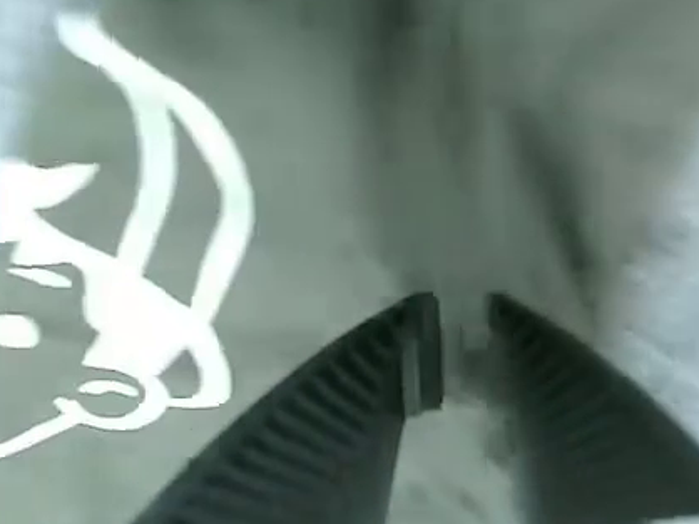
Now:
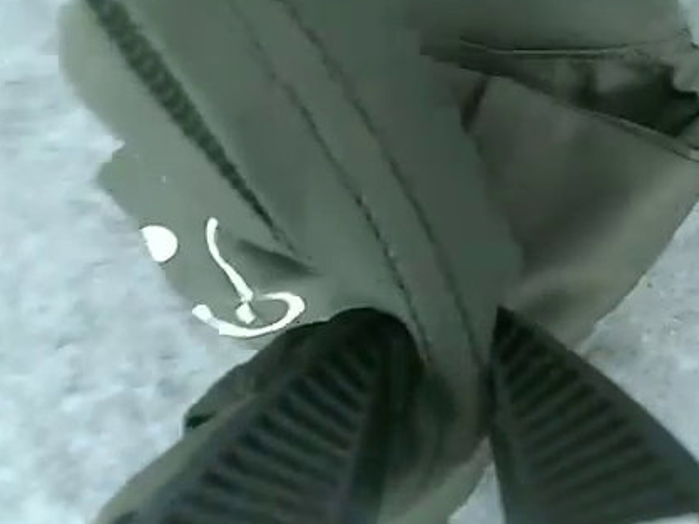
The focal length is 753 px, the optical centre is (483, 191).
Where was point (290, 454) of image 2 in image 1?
on the gripper
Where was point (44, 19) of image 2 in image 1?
out of view
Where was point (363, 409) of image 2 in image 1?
on the gripper
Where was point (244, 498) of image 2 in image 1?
on the gripper
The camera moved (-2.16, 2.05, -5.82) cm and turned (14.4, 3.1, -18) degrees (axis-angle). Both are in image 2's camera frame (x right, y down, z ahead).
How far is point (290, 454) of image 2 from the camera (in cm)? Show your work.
In image 1: it moves with the camera, so can't triangulate
Estimated depth ≈ 9.4 cm
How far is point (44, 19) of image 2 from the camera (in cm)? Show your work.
In image 1: out of view, so can't triangulate
Estimated depth ≈ 23.3 cm
